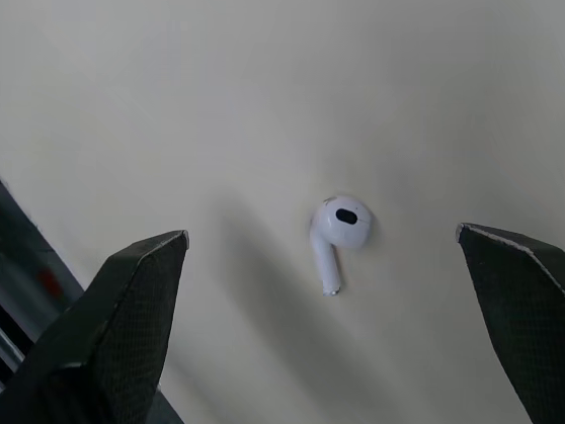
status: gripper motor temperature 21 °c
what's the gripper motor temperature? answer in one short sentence the gripper motor is at 21 °c.
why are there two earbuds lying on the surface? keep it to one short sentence there's actually only one earbud on the surface.
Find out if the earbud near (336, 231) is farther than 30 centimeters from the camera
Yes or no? No
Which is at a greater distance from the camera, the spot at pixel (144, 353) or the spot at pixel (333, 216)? The spot at pixel (333, 216)
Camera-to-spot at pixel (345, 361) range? About 13.5 centimeters
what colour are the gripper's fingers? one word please black
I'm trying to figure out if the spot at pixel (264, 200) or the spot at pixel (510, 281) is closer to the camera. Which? The spot at pixel (510, 281)
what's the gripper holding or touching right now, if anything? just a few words nothing, it's empty
